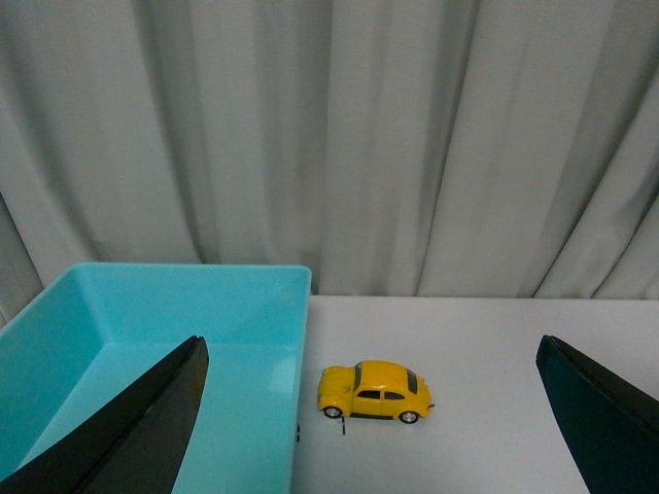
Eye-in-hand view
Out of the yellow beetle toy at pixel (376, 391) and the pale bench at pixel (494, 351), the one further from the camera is the pale bench.
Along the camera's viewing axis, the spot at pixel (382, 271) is 52cm out.
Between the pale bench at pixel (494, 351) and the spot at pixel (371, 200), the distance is 22cm.
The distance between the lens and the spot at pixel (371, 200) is 45cm.
